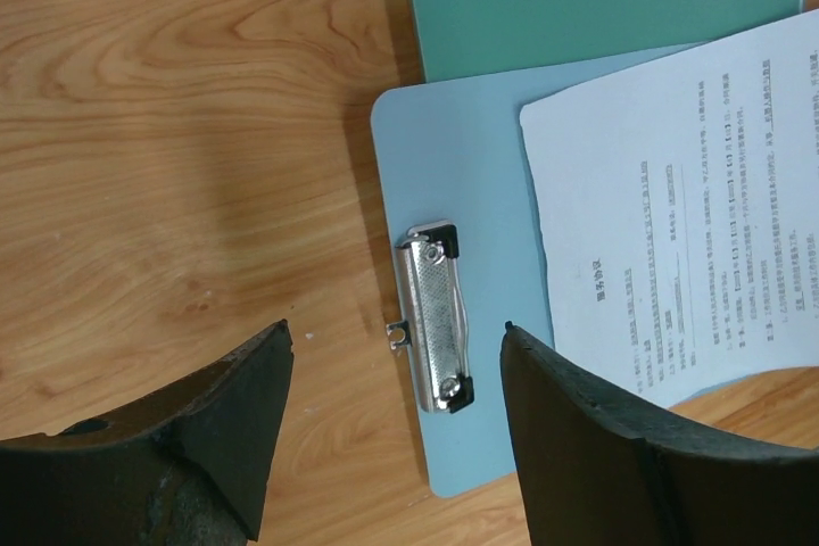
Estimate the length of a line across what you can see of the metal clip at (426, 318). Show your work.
Physical span ~ 3.7 cm
Opposite edges: (392, 323), (466, 314)
Span in the image = sqrt((466 - 392)**2 + (323 - 314)**2) = 75 px
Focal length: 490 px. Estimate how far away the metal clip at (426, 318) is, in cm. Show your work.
Depth = focal length * physical span / span in the image = 490 * 3.7 / 75 = 24.2 cm
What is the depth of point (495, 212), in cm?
25.1
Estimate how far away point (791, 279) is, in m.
0.324
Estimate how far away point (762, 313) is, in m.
0.323
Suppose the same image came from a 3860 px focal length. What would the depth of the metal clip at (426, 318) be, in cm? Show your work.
Depth = focal length * physical span / span in the image = 3860 * 3.7 / 75 = 190.4 cm
